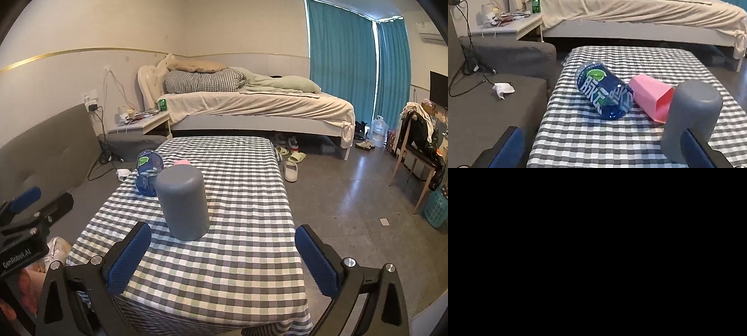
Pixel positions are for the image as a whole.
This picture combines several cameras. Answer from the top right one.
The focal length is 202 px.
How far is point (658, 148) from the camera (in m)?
0.279
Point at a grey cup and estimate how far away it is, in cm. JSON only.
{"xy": [693, 114], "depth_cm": 21.5}
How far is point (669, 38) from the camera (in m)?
1.572
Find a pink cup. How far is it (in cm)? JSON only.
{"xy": [651, 97], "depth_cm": 31.4}
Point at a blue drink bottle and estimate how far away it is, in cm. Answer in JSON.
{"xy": [604, 90], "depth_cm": 31.3}
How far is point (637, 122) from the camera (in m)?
0.333
